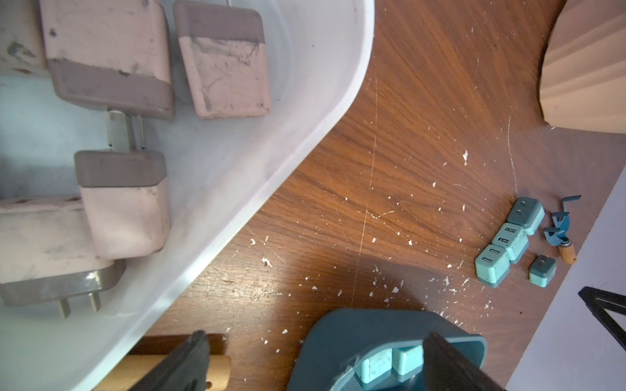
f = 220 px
How far into the scene is the white plastic tray near x=309, y=34, counting from the camera in centimeters? A rough figure will do. Say it as you would aloud.
=> Thirteen centimetres
i wonder if the teal plug near x=492, y=264 is wider than 2 centimetres
=> Yep
